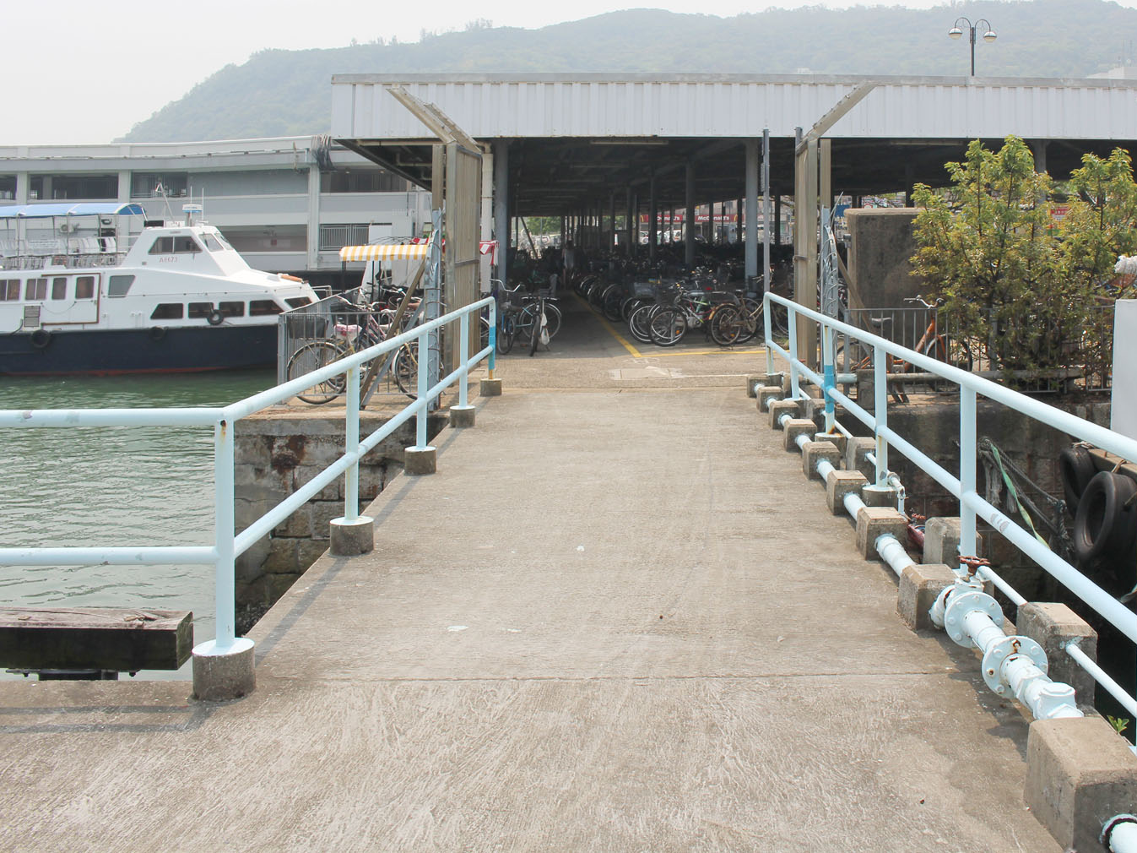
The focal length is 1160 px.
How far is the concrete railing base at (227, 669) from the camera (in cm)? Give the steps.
Endpoints: (192, 669), (254, 669)
Real size: about 22.4 cm
Size in the image = 254 - 192 = 62 px
Distance = focal length * real size / size in the image = 1160 * 22.4 / 62 = 419.1 cm
